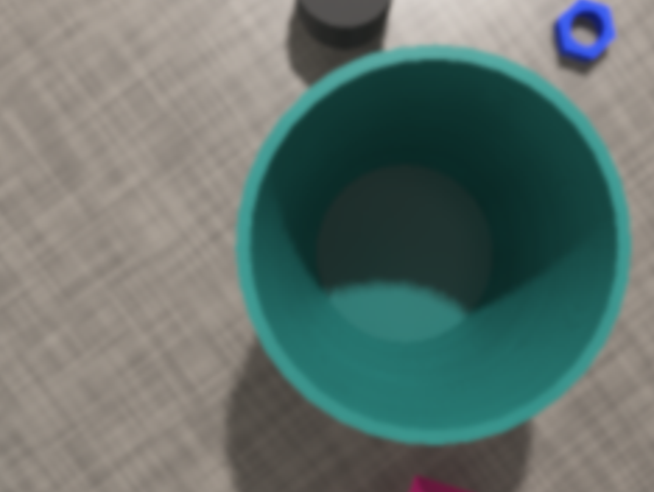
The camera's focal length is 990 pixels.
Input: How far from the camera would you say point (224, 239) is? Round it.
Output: Roughly 31 centimetres from the viewpoint.
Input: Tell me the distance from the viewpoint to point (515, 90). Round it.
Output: Estimated at 22 centimetres.
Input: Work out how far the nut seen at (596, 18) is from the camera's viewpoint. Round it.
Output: 31 centimetres from the camera.
